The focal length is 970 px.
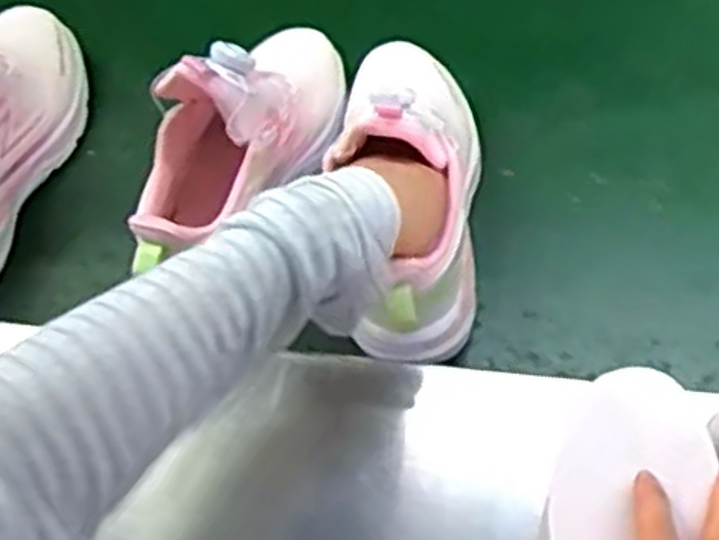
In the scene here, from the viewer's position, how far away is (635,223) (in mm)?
686

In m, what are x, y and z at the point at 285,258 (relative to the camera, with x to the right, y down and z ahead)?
(-0.036, -0.006, 0.484)

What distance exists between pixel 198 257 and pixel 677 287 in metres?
0.346

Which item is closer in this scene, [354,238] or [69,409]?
[69,409]

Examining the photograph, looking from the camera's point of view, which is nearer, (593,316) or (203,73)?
(203,73)

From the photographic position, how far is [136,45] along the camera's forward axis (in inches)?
29.82

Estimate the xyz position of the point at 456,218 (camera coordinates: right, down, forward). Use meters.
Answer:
(0.059, -0.031, 0.591)

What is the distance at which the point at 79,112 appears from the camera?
0.751 meters

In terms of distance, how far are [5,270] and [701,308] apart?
474mm

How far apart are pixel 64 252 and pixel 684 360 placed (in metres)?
0.434

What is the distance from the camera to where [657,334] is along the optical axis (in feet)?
2.110

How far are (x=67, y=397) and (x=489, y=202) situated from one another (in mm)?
362

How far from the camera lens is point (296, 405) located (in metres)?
0.609

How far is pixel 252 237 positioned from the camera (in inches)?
19.01

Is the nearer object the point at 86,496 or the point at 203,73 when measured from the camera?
the point at 86,496

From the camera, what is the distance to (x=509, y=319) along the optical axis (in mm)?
645

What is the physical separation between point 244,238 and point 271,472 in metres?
0.192

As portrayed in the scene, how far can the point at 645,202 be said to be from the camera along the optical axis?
0.694 meters

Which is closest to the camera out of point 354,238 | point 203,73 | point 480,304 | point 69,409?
point 69,409

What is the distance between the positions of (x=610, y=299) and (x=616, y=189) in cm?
9.1

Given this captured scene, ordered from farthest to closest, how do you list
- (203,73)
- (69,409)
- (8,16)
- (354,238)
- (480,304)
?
(8,16) > (480,304) > (203,73) > (354,238) > (69,409)

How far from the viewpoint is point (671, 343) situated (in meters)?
0.639

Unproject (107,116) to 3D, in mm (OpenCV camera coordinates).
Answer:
(-188, -115, 740)
